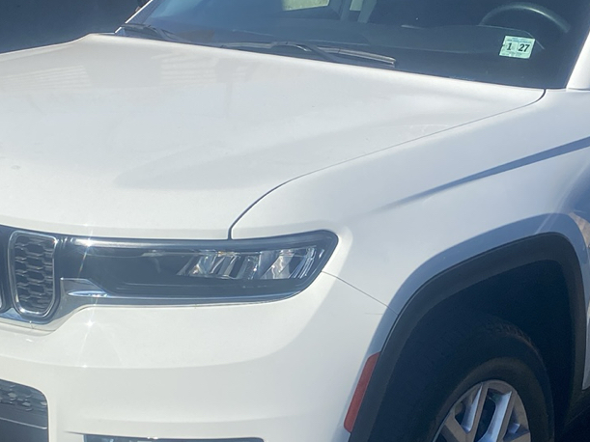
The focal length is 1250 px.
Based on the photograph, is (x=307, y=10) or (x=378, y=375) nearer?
(x=378, y=375)

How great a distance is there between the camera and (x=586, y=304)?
315 centimetres

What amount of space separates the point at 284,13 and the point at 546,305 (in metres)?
1.40

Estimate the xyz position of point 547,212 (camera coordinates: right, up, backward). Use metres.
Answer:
(0.60, 0.02, -2.95)

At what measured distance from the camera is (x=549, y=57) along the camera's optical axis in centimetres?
336

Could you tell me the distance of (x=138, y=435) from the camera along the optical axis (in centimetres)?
242

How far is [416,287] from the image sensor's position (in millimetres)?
2573

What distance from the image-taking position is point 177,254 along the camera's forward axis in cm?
244

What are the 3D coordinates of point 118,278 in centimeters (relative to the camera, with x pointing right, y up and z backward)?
(-35, -11, -247)

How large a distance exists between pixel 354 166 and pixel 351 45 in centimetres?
111

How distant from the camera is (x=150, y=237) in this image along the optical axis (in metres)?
2.42

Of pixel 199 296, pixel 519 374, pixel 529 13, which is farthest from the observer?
pixel 529 13

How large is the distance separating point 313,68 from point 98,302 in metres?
1.22

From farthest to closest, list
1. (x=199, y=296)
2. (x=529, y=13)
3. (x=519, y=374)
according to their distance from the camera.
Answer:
(x=529, y=13) > (x=519, y=374) > (x=199, y=296)

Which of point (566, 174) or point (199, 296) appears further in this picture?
point (566, 174)

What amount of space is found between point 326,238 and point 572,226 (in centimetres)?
82

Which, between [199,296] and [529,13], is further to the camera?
[529,13]

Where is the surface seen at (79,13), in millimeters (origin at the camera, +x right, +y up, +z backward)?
(-1912, 1840, -11285)

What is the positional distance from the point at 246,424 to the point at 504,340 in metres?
0.76

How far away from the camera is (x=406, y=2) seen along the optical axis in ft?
12.4

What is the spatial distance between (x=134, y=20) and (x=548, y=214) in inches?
74.2

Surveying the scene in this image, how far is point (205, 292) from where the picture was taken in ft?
8.06

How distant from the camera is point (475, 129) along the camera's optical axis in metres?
2.91
